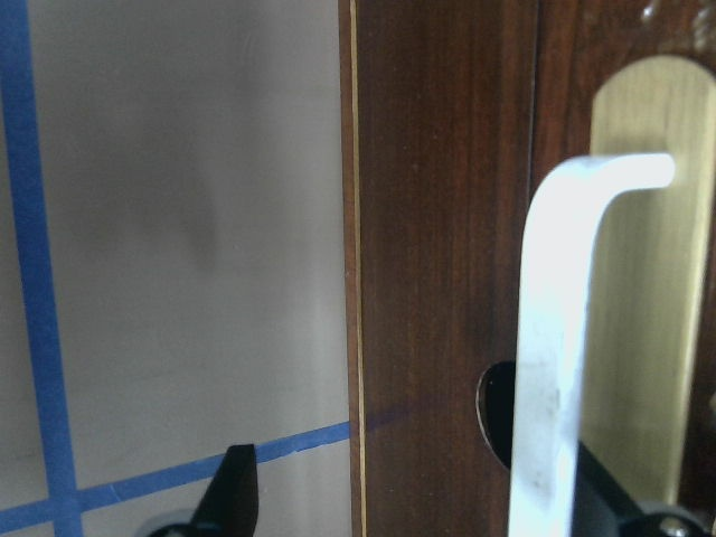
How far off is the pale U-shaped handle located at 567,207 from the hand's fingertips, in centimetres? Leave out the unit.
9
